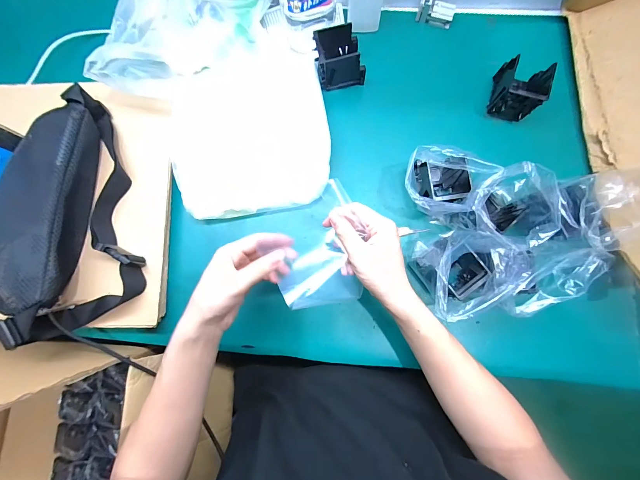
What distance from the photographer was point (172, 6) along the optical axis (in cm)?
42.0

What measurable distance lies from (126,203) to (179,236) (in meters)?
0.09

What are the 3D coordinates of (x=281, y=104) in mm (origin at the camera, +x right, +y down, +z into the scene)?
(-67, -233, 519)

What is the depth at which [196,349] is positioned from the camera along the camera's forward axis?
33.7cm

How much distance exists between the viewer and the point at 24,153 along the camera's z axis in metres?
0.40

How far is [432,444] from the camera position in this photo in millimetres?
329

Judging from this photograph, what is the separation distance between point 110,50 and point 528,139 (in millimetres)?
608

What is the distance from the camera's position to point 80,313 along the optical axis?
41.8 cm

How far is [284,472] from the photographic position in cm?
27.9

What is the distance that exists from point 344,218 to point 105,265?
1.191 feet

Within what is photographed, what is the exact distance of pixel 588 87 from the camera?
18.77 inches

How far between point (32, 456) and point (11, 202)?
0.66 meters

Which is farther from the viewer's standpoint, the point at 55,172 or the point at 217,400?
the point at 217,400

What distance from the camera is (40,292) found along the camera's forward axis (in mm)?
356

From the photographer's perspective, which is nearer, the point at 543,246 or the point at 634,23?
the point at 543,246

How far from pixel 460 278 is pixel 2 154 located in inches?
26.04

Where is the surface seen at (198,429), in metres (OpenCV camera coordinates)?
(-0.146, 0.226, 0.359)

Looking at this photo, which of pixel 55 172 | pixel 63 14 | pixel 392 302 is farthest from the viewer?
pixel 63 14

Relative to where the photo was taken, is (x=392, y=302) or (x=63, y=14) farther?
(x=63, y=14)

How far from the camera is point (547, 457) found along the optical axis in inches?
12.65

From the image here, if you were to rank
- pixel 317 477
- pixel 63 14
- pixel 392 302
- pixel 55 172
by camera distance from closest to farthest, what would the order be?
pixel 317 477, pixel 392 302, pixel 55 172, pixel 63 14

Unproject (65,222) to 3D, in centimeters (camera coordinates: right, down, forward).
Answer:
(-33.4, -2.3, 39.5)

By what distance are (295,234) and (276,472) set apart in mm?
305
